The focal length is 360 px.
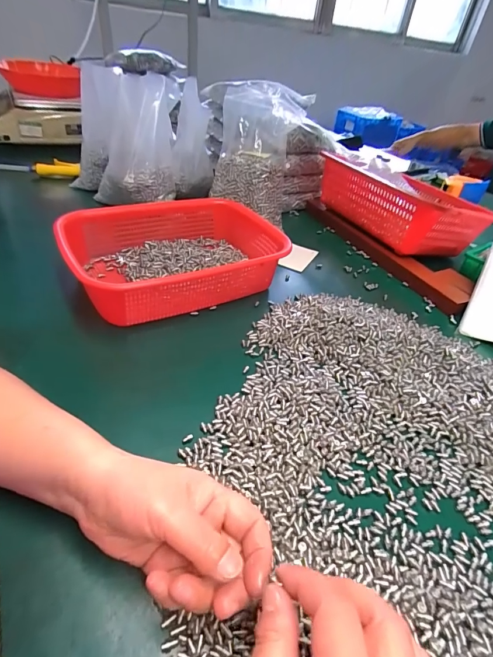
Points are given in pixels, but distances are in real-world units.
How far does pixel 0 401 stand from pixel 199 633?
0.21m

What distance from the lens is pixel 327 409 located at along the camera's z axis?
0.36m

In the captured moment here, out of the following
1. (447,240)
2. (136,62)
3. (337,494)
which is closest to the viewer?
(337,494)

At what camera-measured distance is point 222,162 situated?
66.9cm

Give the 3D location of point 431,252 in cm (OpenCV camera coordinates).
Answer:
(32.4, -13.3, 62.1)

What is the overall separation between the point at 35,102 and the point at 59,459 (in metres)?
1.02

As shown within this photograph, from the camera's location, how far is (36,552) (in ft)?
0.79

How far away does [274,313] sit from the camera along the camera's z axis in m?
0.48

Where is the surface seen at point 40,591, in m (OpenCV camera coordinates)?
(-0.132, 0.168, 0.227)

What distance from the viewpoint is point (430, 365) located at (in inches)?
16.72

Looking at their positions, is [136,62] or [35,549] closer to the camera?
[35,549]

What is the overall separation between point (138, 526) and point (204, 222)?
492 millimetres

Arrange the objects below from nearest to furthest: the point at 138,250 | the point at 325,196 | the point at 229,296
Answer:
the point at 229,296
the point at 138,250
the point at 325,196

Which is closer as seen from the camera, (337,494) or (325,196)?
(337,494)

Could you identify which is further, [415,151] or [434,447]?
[415,151]

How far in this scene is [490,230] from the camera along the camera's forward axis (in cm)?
63.3

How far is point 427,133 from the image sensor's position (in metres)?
1.51

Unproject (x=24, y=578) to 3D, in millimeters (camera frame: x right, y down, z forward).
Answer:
(-145, 163, 231)

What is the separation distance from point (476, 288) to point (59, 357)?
57.8 centimetres

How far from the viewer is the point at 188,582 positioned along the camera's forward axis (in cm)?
19.3

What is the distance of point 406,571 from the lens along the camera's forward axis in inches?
10.09

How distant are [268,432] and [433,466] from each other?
15.5 centimetres

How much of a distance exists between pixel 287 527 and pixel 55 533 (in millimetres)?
167
